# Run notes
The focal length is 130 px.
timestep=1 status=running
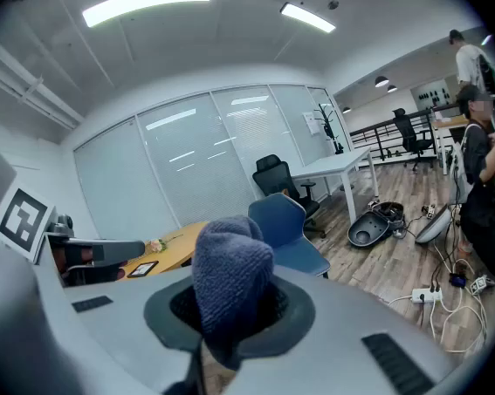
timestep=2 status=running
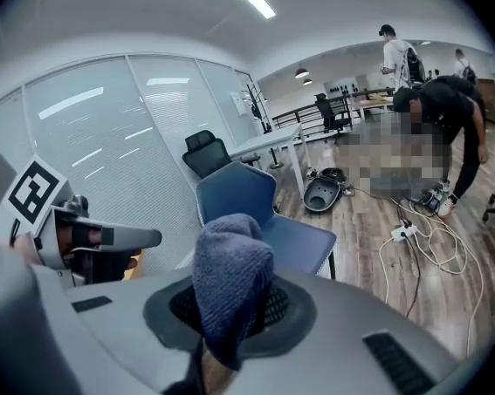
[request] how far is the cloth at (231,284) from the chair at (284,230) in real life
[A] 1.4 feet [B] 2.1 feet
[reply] [B] 2.1 feet
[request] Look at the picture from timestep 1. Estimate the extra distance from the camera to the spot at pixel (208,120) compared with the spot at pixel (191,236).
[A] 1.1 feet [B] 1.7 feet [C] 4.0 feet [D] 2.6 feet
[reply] [B] 1.7 feet
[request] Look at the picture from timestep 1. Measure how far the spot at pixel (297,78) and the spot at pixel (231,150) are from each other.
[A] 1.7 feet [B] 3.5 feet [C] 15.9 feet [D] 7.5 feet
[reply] [D] 7.5 feet
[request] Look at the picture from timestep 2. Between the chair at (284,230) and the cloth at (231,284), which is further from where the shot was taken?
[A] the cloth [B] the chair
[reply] [B] the chair
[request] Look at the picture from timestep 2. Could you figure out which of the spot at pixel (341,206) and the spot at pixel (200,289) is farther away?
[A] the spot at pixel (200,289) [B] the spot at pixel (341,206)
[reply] [B] the spot at pixel (341,206)
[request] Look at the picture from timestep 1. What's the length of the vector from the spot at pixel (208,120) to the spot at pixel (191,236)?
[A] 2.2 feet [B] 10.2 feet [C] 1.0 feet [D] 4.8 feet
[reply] [D] 4.8 feet
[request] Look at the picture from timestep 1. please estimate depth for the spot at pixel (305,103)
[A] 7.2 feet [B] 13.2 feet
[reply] [A] 7.2 feet
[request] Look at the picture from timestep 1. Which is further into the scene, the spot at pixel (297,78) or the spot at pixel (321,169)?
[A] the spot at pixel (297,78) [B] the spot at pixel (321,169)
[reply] [A] the spot at pixel (297,78)
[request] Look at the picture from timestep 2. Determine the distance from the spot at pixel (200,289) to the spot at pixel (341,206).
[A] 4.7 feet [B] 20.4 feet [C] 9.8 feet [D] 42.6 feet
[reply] [A] 4.7 feet
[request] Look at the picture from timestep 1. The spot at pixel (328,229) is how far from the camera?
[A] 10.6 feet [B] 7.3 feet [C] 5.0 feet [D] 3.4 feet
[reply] [C] 5.0 feet
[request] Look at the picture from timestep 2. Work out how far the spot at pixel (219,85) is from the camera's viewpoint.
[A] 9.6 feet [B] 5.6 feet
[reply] [B] 5.6 feet
